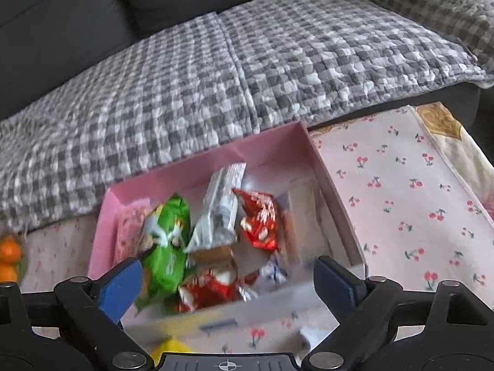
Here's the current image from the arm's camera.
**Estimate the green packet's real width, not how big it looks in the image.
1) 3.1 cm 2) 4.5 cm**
2)

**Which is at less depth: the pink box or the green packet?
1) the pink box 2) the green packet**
2)

